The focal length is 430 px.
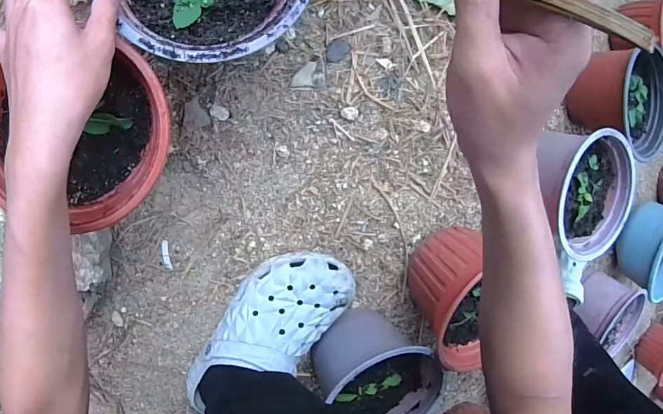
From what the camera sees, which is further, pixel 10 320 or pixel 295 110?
pixel 295 110

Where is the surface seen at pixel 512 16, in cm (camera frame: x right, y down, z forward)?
(9.5, -9.2, 18.7)

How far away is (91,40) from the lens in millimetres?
225

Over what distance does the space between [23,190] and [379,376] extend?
18.55 inches

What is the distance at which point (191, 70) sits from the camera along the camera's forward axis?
1.432ft

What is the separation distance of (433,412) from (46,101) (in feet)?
2.745

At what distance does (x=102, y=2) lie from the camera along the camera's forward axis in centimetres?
24.5

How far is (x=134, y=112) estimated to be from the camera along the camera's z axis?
1.107ft

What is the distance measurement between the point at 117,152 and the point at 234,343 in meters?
0.266

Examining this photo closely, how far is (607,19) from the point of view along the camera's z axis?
0.448 feet

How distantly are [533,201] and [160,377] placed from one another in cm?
53.6

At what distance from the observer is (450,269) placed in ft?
1.666

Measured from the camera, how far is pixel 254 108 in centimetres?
47.7

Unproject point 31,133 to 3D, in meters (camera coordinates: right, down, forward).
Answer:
(-0.172, -0.043, 0.204)

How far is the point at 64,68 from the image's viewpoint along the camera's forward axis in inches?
8.26

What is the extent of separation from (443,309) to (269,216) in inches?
9.43

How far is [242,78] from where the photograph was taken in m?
0.458

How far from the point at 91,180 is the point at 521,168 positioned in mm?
344

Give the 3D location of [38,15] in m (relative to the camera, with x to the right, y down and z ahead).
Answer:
(-0.173, -0.119, 0.198)
